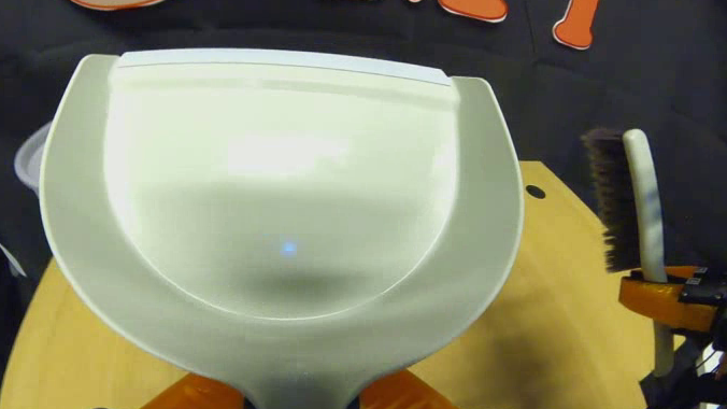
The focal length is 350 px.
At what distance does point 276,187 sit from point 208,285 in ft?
0.17

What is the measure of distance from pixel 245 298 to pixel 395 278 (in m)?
0.06

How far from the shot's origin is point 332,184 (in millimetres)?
140

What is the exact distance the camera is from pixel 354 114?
0.470 ft

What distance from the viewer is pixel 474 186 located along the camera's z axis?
0.15 metres

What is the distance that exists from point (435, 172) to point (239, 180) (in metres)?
0.09

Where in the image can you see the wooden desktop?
(81, 362)

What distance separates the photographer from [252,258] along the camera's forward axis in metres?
0.13

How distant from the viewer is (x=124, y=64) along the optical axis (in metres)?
0.11

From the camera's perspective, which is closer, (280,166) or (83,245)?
(83,245)

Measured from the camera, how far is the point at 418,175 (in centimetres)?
15.1

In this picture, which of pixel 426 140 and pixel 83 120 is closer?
pixel 83 120

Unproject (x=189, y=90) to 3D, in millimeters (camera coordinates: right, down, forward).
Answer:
(-71, -55, 124)

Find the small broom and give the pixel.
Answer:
(630,201)

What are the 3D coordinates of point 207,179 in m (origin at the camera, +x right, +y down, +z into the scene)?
(-0.062, -0.011, 0.127)

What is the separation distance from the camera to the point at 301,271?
132mm

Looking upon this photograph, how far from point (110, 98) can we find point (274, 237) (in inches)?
3.99

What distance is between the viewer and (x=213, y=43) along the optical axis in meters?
0.29

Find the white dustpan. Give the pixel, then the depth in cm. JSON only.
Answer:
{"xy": [280, 201], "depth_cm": 13.4}

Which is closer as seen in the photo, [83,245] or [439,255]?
[83,245]
